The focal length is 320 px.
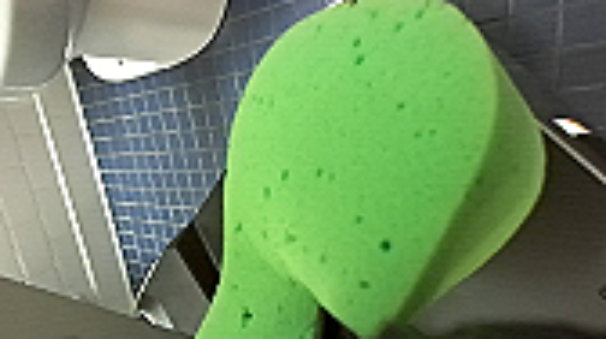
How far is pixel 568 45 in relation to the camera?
40.1cm

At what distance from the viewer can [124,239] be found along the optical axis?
105.7 cm

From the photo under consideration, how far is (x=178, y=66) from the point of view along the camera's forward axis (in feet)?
2.386

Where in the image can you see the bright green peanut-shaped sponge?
(362, 182)

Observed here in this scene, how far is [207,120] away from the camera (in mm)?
725

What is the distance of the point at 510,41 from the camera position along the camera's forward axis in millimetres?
433

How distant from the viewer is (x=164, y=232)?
933 mm

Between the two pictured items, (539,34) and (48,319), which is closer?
(48,319)

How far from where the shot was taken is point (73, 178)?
3.233ft

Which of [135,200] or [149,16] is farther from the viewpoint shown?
[135,200]

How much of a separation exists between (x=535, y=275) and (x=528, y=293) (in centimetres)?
1.5

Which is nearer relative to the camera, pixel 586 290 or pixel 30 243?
pixel 586 290

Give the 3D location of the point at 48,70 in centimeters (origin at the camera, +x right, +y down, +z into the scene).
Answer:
(-35.0, -14.6, 44.6)

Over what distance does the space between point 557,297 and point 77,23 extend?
646 millimetres

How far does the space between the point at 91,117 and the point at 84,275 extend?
513 millimetres

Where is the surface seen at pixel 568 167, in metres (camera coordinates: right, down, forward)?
(0.172, -0.003, 0.196)

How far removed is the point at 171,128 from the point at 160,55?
19.4 cm

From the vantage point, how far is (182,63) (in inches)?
28.28
